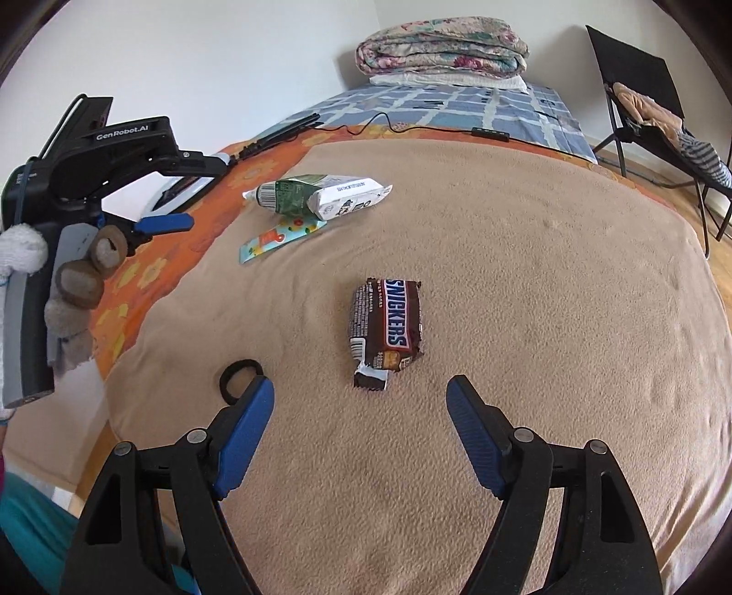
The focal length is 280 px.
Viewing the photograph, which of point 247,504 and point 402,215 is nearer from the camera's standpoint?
point 247,504

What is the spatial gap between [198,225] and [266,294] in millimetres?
263

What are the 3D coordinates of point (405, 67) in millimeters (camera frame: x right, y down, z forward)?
(190, -1004, 870)

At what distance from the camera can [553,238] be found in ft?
0.700

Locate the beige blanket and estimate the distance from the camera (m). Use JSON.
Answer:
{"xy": [548, 297], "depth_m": 0.180}

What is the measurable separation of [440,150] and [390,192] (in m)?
0.122

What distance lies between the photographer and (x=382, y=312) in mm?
193

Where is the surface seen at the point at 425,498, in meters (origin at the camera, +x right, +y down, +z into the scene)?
(0.035, 0.105, 0.123)

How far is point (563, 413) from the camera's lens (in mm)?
130

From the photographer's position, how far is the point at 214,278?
270 millimetres

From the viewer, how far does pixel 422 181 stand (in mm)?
301

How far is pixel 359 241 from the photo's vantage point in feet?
0.837

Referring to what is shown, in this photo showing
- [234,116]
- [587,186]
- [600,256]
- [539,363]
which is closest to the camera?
[539,363]

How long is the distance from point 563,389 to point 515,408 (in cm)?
3.8

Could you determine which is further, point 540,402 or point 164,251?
point 164,251

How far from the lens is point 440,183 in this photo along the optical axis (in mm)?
292

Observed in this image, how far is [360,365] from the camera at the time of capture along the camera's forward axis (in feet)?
0.572

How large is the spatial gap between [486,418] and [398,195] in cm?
26.3
